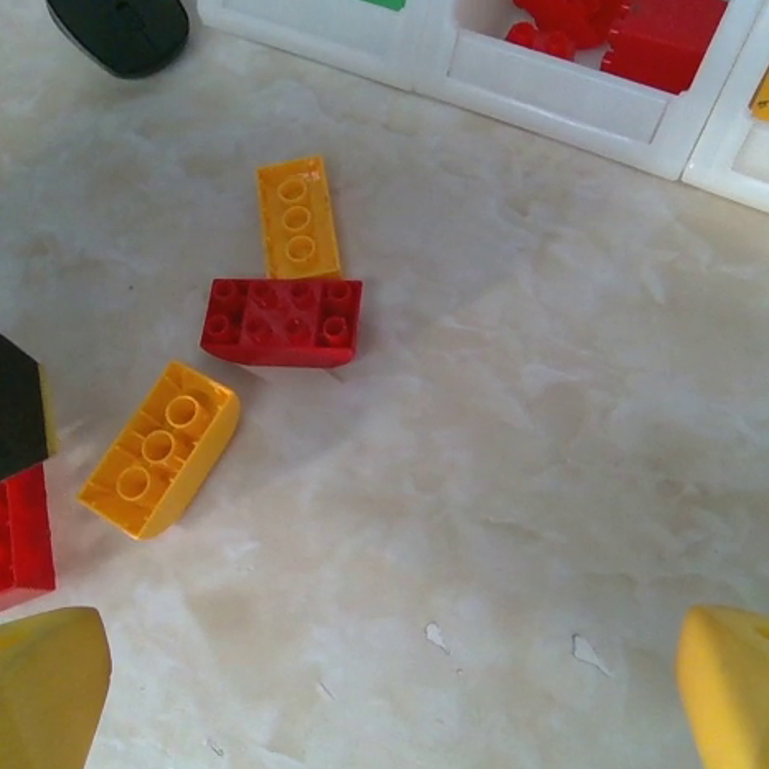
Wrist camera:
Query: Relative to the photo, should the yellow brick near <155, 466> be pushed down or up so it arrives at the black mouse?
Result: up
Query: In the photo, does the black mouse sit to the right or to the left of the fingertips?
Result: left
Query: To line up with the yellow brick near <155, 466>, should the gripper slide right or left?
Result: left
